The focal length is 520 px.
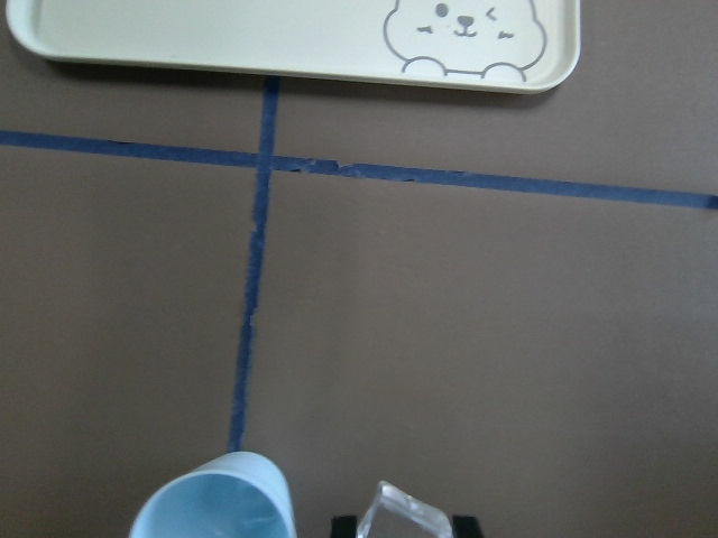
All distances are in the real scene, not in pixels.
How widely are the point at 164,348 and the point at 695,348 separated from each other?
0.344 m

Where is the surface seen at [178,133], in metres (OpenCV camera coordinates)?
(-0.120, -0.088, 0.342)

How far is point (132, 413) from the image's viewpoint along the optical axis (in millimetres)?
322

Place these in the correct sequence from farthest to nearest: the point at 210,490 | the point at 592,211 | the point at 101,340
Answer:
the point at 592,211 → the point at 101,340 → the point at 210,490

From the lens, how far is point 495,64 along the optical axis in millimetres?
354

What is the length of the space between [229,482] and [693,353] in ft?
1.007

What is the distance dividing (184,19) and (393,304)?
23.8 cm

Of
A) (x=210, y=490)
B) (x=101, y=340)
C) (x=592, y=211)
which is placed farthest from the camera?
(x=592, y=211)

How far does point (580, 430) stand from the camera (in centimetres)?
33.1

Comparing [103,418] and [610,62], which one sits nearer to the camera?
[103,418]

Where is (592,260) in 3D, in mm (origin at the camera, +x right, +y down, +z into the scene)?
(154, -5, 344)

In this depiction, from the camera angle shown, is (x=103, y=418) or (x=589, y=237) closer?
(x=103, y=418)

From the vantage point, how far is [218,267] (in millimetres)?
334

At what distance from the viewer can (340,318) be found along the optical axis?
333mm

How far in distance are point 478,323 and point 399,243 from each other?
0.073 meters

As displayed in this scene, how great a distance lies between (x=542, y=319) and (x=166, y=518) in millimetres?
251

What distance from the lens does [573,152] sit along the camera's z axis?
0.351 m

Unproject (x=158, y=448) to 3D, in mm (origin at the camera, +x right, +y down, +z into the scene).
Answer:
(-124, 112, 320)

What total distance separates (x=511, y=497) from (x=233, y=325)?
0.205 meters

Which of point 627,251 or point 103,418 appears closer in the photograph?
point 103,418

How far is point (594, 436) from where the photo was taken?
0.331 meters

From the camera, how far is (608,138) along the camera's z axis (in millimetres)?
354

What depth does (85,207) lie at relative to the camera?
335 mm
